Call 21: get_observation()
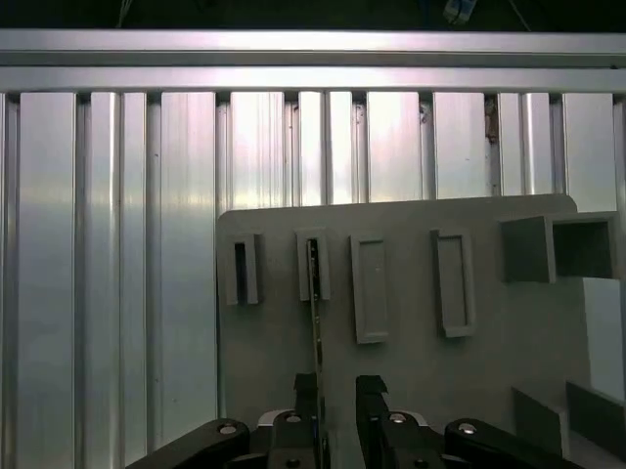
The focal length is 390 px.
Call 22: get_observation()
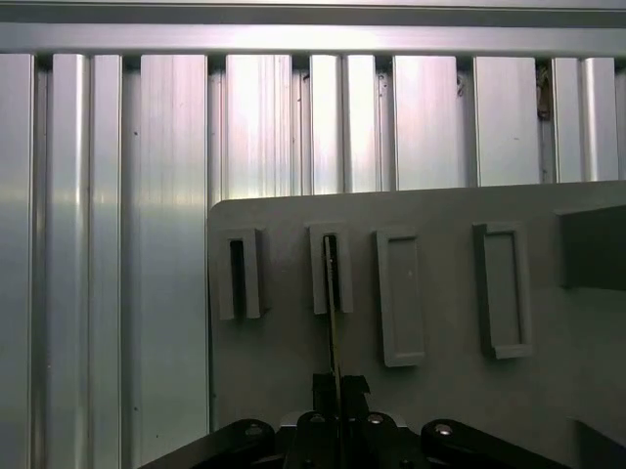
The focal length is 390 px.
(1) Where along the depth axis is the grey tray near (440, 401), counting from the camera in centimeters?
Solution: 17.2 cm.
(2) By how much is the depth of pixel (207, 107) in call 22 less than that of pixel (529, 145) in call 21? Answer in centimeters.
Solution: 4.8 cm.
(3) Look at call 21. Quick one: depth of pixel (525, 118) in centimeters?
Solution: 23.1 cm.
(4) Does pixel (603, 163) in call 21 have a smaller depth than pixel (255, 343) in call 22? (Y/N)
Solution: N.
